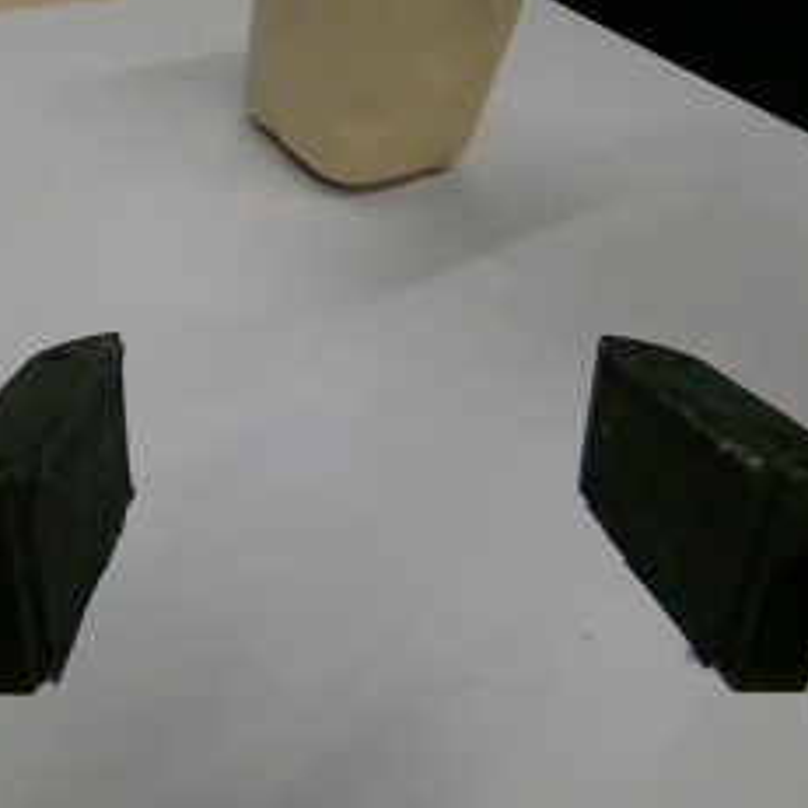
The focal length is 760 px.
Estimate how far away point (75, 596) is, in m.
0.085
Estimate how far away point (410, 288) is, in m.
0.273
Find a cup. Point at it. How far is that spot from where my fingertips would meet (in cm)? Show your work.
Where the fingertips would meet: at (375, 402), depth ~ 11.2 cm
Cup: at (383, 64), depth ~ 26.4 cm
Ahead = object depth - fingertip depth = 26.4 - 11.2 = 15.2 cm
Right of the fingertips ~ 1.6 cm
Down from the fingertips ~ -11.5 cm
Straight-line distance = sqrt(ahead**2 + right**2 + down**2) = sqrt(15.2**2 + 1.6**2 + (-11.5)**2) = 19.1 cm
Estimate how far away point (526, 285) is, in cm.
28.9
